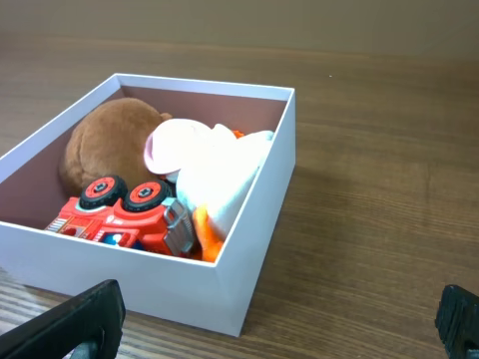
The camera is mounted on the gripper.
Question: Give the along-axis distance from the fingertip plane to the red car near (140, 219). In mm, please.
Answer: Still 114 mm.

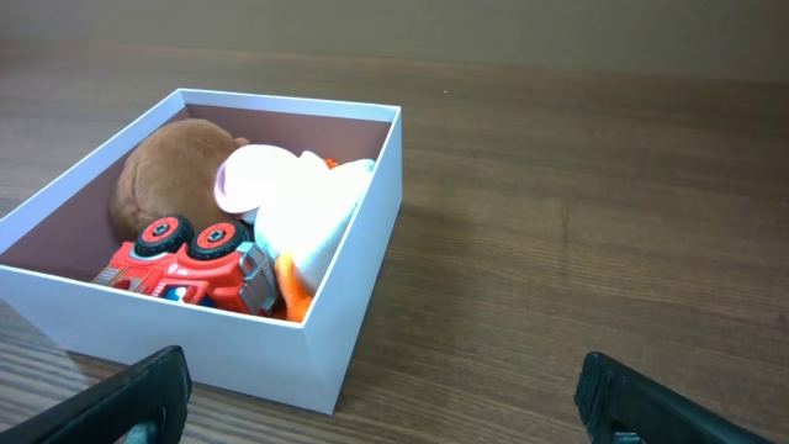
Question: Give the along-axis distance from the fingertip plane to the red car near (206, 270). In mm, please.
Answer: Still 114 mm.

